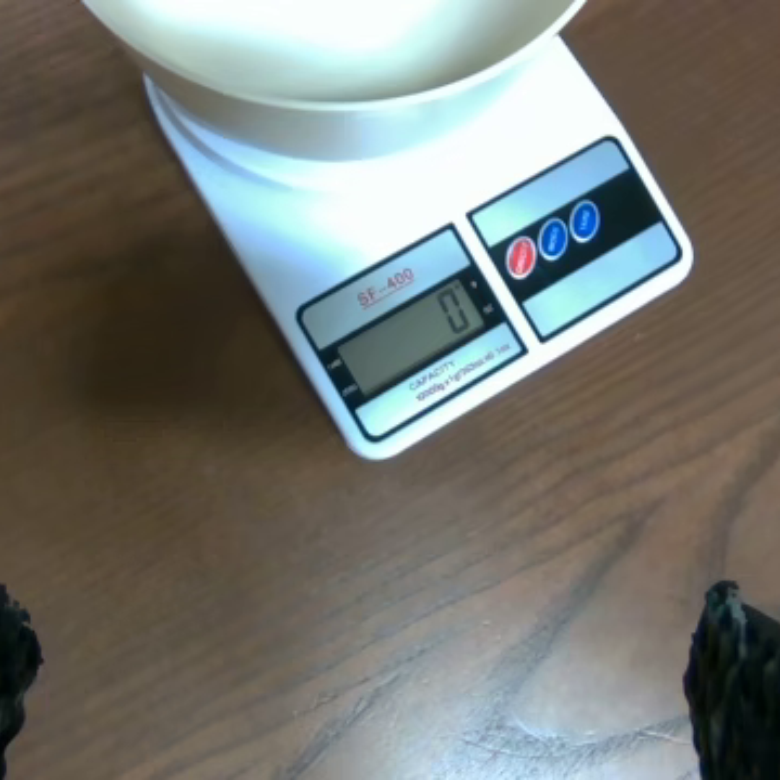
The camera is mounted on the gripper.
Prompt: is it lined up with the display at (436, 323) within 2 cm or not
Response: no

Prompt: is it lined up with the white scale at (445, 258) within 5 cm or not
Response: yes

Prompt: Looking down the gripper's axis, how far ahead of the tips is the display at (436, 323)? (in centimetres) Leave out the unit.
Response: 16.8

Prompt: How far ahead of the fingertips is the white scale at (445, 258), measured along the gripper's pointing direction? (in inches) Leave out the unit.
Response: 7.1

